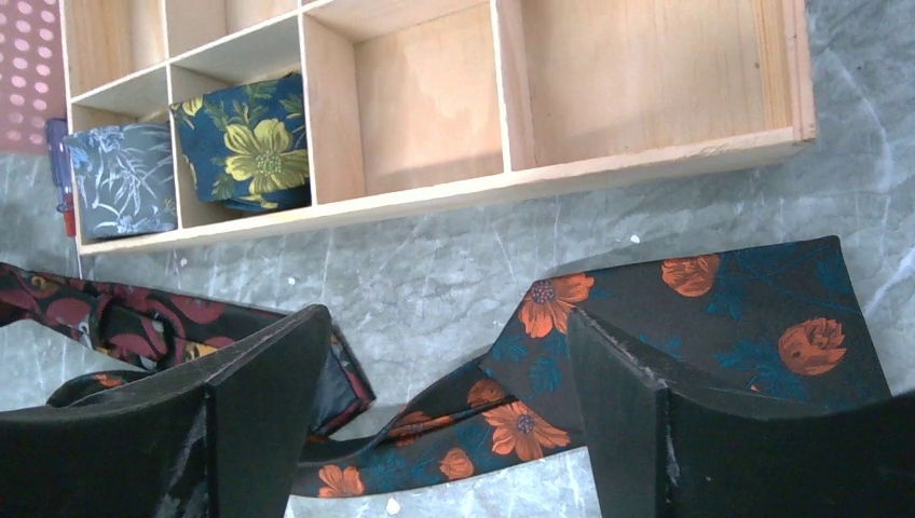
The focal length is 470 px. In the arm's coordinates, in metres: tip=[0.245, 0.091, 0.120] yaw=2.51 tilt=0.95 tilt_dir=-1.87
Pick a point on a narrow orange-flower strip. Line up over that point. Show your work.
Narrow orange-flower strip: pixel (554, 296)
Spot straight below the gripper: (536, 295)
Offset right in the image ≈ 0.009 m
Offset up in the image ≈ 0.001 m
Image right, in the arm's axes = (cos(yaw), sin(yaw)) = (cos(2.51), sin(2.51)) = (-0.807, 0.590)
Image up, in the arm's axes = (-sin(yaw), cos(yaw)) = (-0.590, -0.807)
Move = offset right * image right + offset up * image up = 0.009 * (-0.807, 0.590) + 0.001 * (-0.590, -0.807) = (-0.008, 0.005) m
Target = tip + move = (0.245, 0.091) + (-0.008, 0.005) = (0.237, 0.096) m
Distance to move = sqrt((-0.008)^2 + 0.005^2) = 0.009 m
Lined up before the move (within 0.02 m)? 0.009 < 0.02, so yes
